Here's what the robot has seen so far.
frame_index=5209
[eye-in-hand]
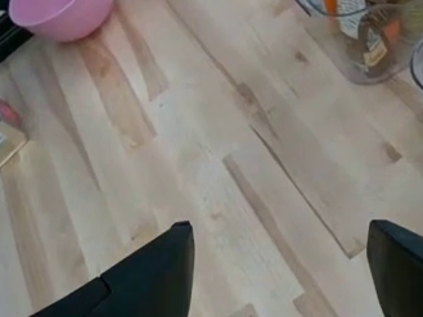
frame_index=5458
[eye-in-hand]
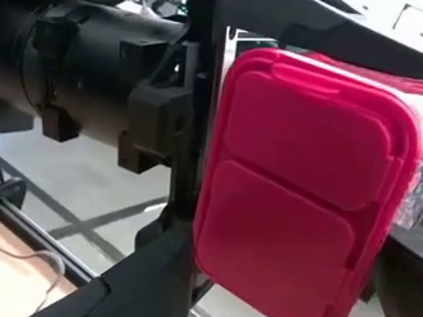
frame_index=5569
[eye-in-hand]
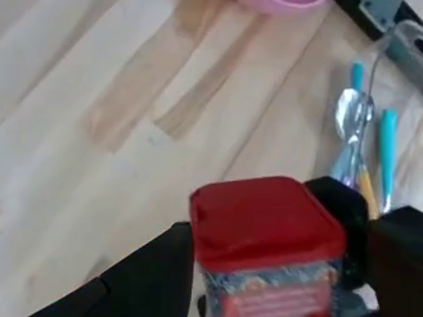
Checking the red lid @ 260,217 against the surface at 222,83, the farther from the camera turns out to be the surface at 222,83.
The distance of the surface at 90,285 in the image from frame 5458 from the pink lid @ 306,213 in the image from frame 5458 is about 0.046 metres.
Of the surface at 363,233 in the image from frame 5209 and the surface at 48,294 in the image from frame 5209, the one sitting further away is the surface at 48,294 in the image from frame 5209.
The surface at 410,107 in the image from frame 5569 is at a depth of 0.554 metres.
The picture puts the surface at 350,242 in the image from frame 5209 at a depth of 0.327 metres.
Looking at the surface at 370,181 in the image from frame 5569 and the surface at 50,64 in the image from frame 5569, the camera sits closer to the surface at 50,64 in the image from frame 5569.
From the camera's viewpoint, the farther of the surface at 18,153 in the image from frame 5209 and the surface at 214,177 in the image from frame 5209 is the surface at 18,153 in the image from frame 5209.
